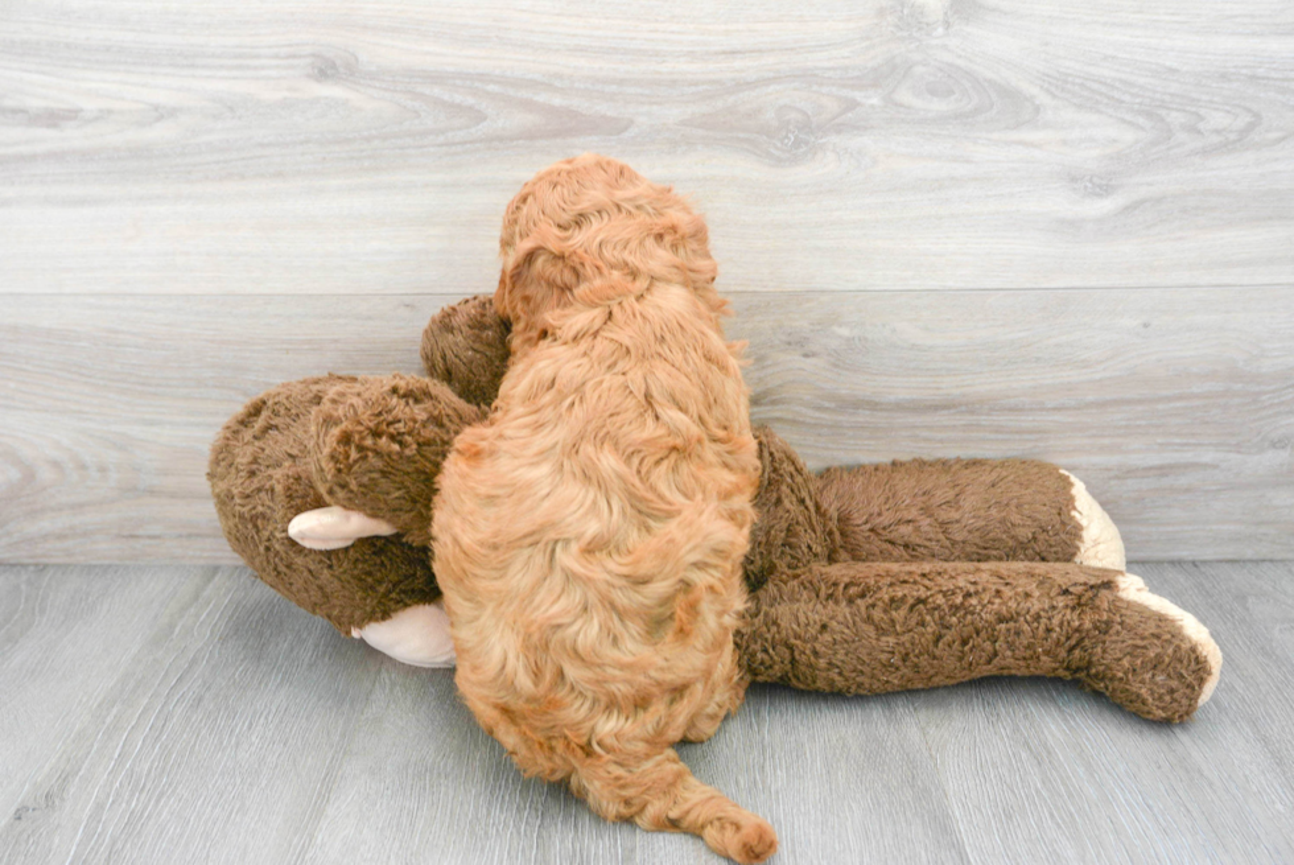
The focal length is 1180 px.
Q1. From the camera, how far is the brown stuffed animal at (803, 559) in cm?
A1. 68.2

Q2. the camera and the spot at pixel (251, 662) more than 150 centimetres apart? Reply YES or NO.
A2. NO

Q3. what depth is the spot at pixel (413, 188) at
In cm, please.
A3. 71.1

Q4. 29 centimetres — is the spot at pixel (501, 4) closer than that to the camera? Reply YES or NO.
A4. NO

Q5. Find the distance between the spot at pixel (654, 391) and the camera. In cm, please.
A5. 55.9

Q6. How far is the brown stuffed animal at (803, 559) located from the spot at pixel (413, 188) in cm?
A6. 32.0

